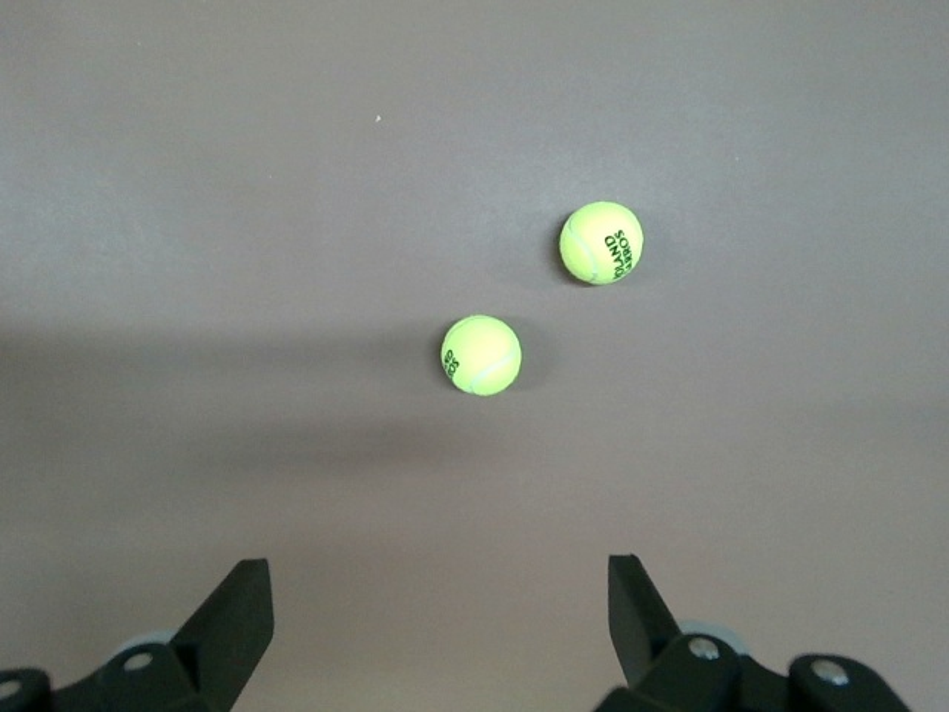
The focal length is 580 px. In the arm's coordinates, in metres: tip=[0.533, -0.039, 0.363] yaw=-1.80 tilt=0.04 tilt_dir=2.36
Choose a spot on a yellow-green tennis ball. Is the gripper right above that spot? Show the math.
Yellow-green tennis ball: pixel (601, 238)
Spot straight below the gripper: (468, 375)
Error right in the picture ≈ 0.106 m
Error up in the picture ≈ 0.110 m
Picture right, in the arm's axes = (cos(yaw), sin(yaw)) = (cos(-1.80), sin(-1.80)) = (-0.227, -0.974)
Picture up, in the arm's axes = (-sin(yaw), cos(yaw)) = (0.974, -0.227)
Move = error right × picture right + error up × picture up = 0.106 × (-0.227, -0.974) + 0.110 × (0.974, -0.227) = (0.083, -0.128) m
Goal = tip + move = (0.533, -0.039) + (0.083, -0.128) = (0.616, -0.167) m
Length of the move = √(0.083² + (-0.128)²) = 0.153 m
Lined up (within 0.02 m)? 0.153 ≥ 0.02, so no
